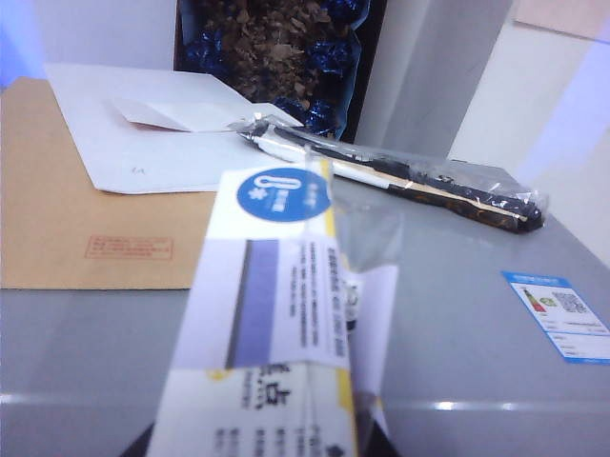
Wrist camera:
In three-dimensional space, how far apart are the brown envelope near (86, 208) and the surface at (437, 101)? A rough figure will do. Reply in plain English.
The brown envelope near (86, 208) and the surface at (437, 101) are 45 cm apart.
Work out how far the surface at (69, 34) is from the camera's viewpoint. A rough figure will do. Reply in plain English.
In camera coordinates, the surface at (69, 34) has a depth of 54 cm.
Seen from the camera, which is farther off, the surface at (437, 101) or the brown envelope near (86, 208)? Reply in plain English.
Of the surface at (437, 101) and the brown envelope near (86, 208), the one with the larger depth is the surface at (437, 101).
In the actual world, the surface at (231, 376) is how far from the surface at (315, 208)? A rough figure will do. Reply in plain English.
Going straight from the surface at (231, 376) to the surface at (315, 208) covers 6 cm.
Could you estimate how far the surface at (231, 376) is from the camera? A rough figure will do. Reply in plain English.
The surface at (231, 376) appears at a camera distance of 8 cm.
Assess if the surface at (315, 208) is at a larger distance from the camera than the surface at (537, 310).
no
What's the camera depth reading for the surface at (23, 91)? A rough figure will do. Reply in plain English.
The camera sees the surface at (23, 91) at a depth of 30 cm.
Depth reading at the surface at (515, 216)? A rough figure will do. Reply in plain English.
By my estimate, the surface at (515, 216) is 29 cm from the camera.
